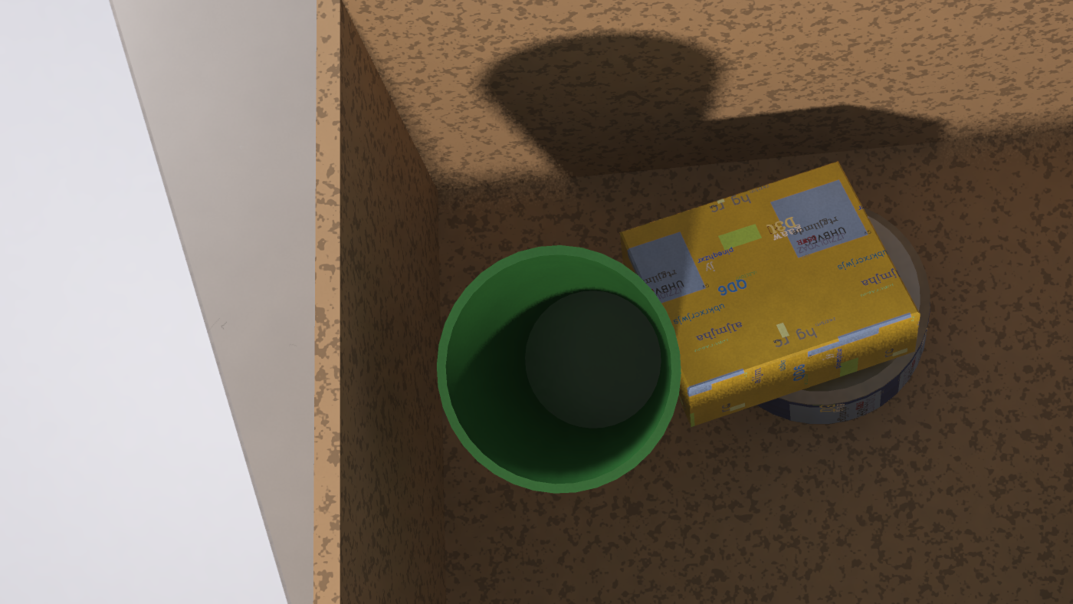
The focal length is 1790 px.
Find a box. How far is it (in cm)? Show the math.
Location: (773, 291)
Opposite edges: (739, 193), (805, 388)
Size in the image = sqrt((805 - 739)**2 + (388 - 193)**2) = 206 px
Actual size ~ 7.8 cm
Distance from the camera = focal length * actual size / size in the image = 1790 * 7.8 / 206 = 67.8 cm
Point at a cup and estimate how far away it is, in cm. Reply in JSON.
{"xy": [559, 369], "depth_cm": 64.9}
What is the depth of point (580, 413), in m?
0.648
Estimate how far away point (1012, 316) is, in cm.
71.4
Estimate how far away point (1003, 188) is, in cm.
73.2
